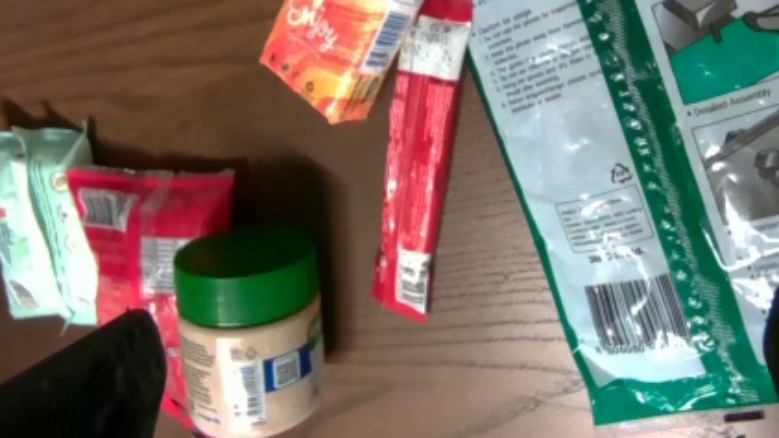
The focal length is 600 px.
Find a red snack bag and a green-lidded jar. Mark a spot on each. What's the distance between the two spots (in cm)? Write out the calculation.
Red snack bag: at (423, 113), depth ≈ 26.2 cm
Green-lidded jar: at (246, 270), depth ≈ 26.7 cm
Gap in the image plane ≈ 10.6 cm
Depth gap = 26.7 - 26.2 = 0.5 cm
Distance = √(gap in the image plane² + depth gap²) = √(10.6² + 0.5²) = 10.6 cm
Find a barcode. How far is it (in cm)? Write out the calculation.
Position in the image: (635, 311)
Opposite edges: (592, 322), (679, 306)
Size in the image = √((679 - 592)² + (322 - 306)²) = 88 px
Real size ≈ 3.6 cm
Distance = focal length · real size / size in the image = 600 · 3.6 / 88 = 24.5 cm
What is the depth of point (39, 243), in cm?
35.1
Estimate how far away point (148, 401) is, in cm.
9.2
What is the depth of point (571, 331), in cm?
26.0
